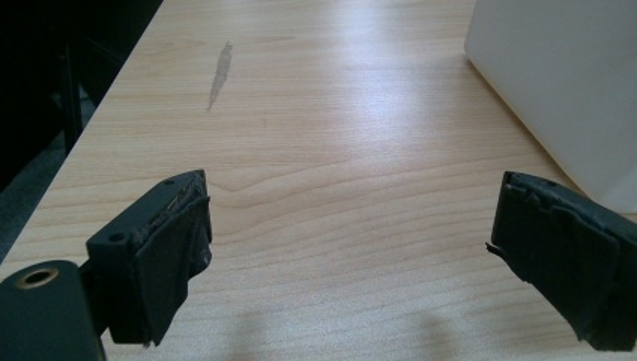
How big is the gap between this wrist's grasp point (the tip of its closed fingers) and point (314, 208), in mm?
39

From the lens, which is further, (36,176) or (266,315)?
(36,176)

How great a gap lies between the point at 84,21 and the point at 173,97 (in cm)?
127.4

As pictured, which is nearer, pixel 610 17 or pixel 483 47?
pixel 610 17

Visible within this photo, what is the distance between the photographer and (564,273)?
74 millimetres

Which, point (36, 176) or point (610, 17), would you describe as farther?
point (36, 176)

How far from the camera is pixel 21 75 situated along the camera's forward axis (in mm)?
992

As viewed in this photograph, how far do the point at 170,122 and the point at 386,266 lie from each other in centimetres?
15.0

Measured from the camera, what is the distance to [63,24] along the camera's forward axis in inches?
42.65

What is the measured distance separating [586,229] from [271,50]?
242 mm

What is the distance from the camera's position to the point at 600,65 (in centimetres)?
13.5

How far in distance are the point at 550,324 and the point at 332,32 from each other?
0.838 feet

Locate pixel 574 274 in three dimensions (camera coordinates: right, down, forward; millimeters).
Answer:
(56, 21, 71)

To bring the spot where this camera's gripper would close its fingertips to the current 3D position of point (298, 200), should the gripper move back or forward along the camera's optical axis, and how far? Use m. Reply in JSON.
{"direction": "forward", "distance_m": 0.040}

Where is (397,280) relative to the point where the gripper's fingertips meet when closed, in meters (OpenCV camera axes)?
(0.021, 0.031, 0.013)

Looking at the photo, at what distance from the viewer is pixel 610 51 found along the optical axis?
130 millimetres

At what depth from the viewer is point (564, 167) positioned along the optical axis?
6.33 inches

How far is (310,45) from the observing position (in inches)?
10.41

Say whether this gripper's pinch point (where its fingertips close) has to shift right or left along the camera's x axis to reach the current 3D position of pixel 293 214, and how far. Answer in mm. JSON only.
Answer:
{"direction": "left", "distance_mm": 21}

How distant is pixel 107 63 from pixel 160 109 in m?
1.252

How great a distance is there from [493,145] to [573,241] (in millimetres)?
122

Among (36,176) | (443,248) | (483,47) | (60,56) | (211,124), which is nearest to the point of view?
(443,248)

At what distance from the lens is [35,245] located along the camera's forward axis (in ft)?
0.449

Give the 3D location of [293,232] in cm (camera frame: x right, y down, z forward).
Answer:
(-1.1, 2.2, 14.1)

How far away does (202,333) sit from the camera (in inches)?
4.44

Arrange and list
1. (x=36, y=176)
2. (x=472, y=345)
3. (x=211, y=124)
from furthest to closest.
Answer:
(x=36, y=176), (x=211, y=124), (x=472, y=345)

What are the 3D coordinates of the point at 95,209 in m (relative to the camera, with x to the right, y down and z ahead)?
(-0.104, 0.013, 0.150)
